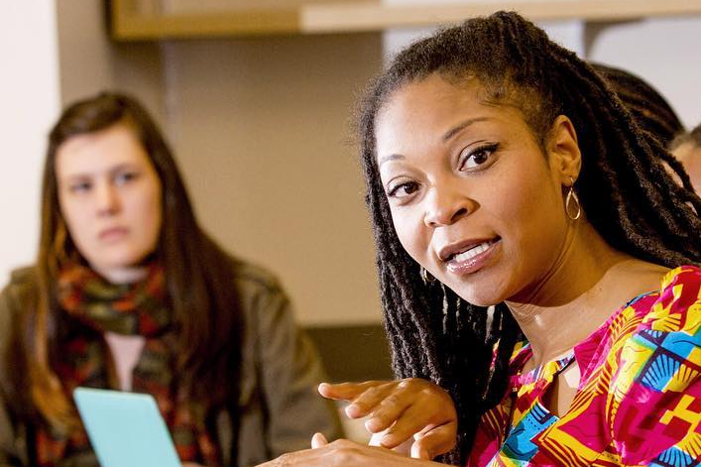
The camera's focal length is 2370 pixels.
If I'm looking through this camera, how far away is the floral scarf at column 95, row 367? 142.8 in.
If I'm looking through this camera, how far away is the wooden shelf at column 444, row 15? 165.7 in.
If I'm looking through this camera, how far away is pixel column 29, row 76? 157.6 in.
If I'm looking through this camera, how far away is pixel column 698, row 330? 84.8 in.
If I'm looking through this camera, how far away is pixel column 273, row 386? 144.4 in.
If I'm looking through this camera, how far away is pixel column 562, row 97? 92.6 in.
